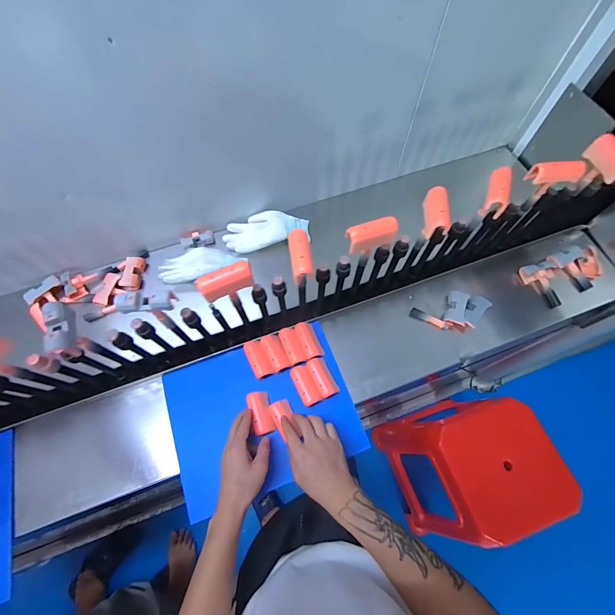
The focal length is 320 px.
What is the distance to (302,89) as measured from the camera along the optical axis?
64.6cm

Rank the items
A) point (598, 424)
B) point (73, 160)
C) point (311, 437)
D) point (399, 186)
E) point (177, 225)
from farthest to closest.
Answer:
point (598, 424) → point (399, 186) → point (177, 225) → point (73, 160) → point (311, 437)

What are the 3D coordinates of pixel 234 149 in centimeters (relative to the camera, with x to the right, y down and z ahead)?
(-16.5, -35.7, 72.3)

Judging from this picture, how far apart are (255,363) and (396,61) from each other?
63.7cm

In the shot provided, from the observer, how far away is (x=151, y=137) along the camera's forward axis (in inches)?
26.03

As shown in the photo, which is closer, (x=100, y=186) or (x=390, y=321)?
(x=100, y=186)

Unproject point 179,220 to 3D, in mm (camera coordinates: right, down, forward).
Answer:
(-312, -212, 779)

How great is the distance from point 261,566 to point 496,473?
2.214ft

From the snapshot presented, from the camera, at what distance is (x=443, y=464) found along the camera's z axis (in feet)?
2.898

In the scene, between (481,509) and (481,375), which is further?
(481,375)

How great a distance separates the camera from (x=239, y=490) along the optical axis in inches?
19.06

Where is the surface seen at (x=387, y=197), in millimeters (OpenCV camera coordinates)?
(228, -315, 918)

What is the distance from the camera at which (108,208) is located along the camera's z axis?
0.683 metres

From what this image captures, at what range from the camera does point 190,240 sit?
78.0 centimetres

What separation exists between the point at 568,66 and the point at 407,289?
606 mm

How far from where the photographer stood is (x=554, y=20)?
2.145 feet

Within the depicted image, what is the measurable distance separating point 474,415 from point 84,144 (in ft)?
3.740

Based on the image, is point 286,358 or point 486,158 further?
point 486,158

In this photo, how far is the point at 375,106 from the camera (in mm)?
672

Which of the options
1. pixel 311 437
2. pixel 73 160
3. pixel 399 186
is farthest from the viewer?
pixel 399 186

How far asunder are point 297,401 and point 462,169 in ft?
2.887

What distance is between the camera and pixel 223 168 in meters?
0.743

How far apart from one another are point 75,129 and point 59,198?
129mm
